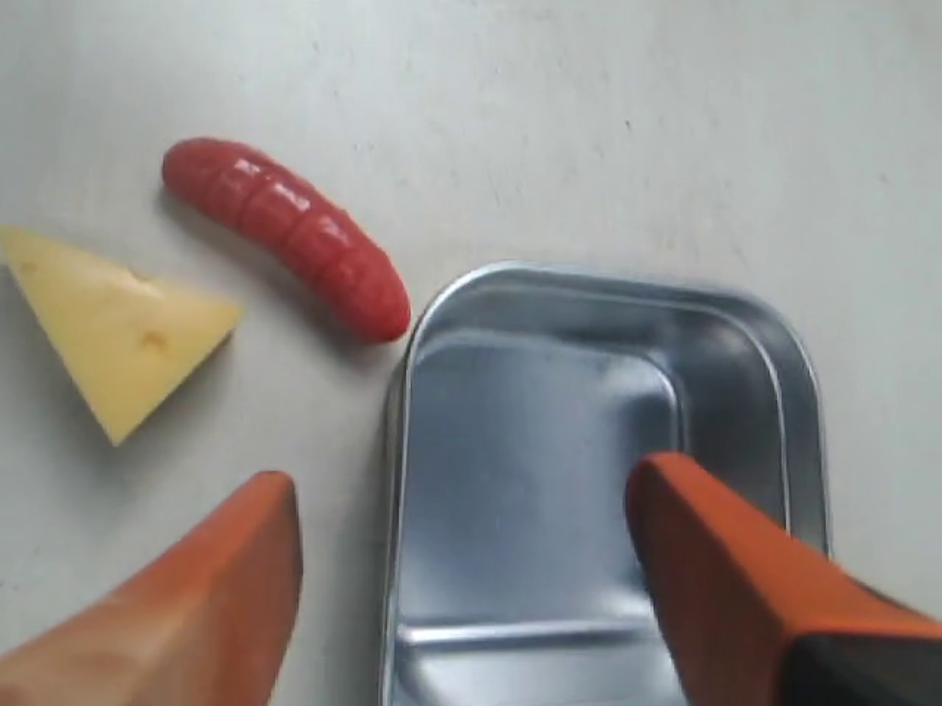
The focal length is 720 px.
Q1. Which would a vertical shutter slit moving right-to-left across the frame expose first, the red ribbed sausage or the yellow cheese wedge?
A1. the red ribbed sausage

Q2. To grab the yellow cheese wedge from the side while staying clear of the red ribbed sausage, approach from its right or left side, camera's view?
A2. left

